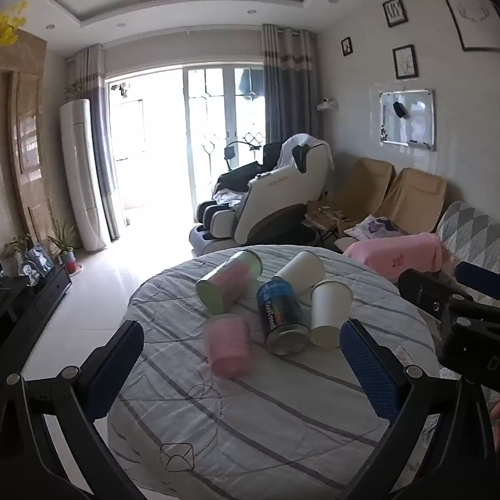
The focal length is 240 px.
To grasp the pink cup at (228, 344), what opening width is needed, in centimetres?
5.8
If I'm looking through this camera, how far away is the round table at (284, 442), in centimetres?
19.0
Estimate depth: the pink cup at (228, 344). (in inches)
10.6
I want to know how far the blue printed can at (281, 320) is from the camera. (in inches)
11.7
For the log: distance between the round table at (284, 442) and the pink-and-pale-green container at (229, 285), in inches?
10.1
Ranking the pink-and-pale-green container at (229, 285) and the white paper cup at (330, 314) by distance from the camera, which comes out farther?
pink-and-pale-green container
